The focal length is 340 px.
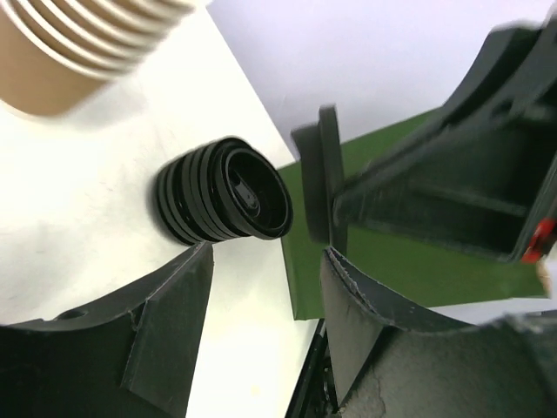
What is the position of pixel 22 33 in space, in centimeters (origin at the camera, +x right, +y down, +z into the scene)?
(-14.4, -10.1, 19.1)

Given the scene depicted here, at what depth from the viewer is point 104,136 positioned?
30.6 centimetres

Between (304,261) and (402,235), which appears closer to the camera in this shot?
(402,235)

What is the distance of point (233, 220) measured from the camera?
0.281m

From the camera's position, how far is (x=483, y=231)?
0.157 m

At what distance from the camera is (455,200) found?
0.153 m

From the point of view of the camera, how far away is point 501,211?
0.149 m

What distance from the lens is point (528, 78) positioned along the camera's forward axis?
132 mm

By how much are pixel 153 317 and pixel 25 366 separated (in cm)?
3.7

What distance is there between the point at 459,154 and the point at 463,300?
226 millimetres

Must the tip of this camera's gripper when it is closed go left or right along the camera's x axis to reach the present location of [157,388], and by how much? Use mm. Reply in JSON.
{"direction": "left", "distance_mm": 25}

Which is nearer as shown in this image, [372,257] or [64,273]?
[64,273]

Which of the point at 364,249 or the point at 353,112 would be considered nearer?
the point at 364,249

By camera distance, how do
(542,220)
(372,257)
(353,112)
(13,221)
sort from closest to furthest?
1. (542,220)
2. (13,221)
3. (372,257)
4. (353,112)

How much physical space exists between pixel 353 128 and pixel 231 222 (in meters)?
0.365

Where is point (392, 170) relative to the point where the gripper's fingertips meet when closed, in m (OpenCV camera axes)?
(0.057, -0.036, 0.003)

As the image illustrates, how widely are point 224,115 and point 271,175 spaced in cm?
17.3

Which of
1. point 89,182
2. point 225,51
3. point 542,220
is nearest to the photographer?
point 542,220

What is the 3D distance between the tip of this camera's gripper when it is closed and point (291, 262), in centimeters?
31.7

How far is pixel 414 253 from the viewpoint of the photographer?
1.168ft

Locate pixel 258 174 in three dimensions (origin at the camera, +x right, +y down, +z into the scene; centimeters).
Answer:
(-1.8, -3.7, 33.4)

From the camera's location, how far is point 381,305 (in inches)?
3.24

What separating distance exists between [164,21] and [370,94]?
411 mm

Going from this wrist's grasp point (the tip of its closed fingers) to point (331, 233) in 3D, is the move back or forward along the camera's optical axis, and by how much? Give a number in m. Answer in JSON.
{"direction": "forward", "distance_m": 0.020}

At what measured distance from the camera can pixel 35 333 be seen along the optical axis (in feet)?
0.139

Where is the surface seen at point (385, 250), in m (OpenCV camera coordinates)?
(0.119, 0.041, 0.376)

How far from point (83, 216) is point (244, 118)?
0.283 m
